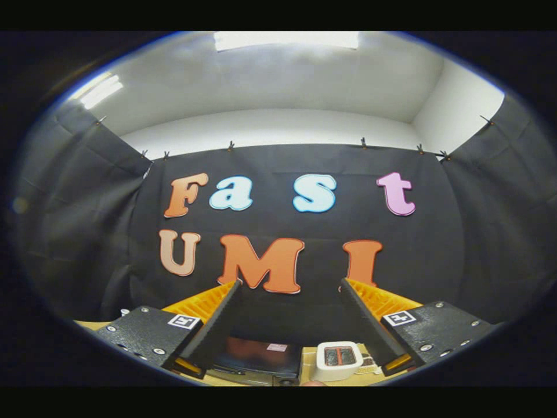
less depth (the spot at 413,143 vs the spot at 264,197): spot at 264,197
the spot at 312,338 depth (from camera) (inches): 25
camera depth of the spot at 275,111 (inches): 91
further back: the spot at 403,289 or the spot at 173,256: spot at 173,256
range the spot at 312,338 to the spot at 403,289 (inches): 19
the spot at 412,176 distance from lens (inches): 33
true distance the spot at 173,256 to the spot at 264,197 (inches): 24
